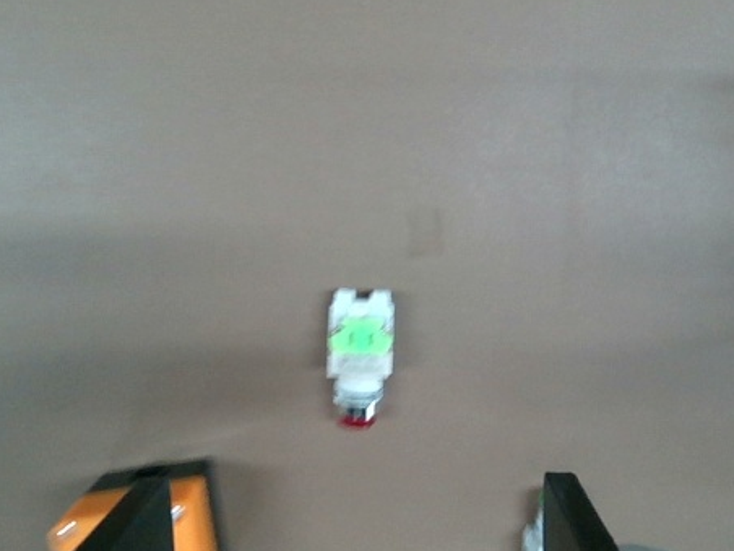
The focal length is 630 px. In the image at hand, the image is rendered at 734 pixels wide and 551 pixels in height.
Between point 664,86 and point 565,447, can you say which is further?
point 565,447

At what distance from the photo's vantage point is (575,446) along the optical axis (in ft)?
1.376

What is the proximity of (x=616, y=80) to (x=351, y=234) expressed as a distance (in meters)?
0.196

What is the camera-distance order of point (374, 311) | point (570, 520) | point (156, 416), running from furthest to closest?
point (156, 416)
point (374, 311)
point (570, 520)

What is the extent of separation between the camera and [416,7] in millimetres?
380

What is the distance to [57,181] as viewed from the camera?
385 mm

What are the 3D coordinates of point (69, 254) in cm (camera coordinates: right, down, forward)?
(-18.1, -1.3, 39.1)

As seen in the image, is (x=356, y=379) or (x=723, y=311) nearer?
(x=356, y=379)

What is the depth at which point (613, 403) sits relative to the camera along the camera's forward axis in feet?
1.368

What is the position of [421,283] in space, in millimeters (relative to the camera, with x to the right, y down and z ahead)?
(35, 5, 402)

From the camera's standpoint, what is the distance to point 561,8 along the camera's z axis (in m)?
0.383

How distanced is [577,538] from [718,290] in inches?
13.84

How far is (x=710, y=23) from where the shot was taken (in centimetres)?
38.7

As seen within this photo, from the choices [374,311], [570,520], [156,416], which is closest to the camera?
[570,520]

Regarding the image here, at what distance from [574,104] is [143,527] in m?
0.350

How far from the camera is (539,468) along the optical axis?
0.420 m

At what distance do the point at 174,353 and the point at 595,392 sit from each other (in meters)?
0.274

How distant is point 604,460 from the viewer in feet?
1.383

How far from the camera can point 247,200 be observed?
391 millimetres

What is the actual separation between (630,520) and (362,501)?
0.185 m

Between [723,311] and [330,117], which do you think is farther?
[723,311]

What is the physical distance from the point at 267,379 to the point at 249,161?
13.7 cm

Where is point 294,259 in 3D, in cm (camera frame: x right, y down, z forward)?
(-4.5, -1.0, 39.7)
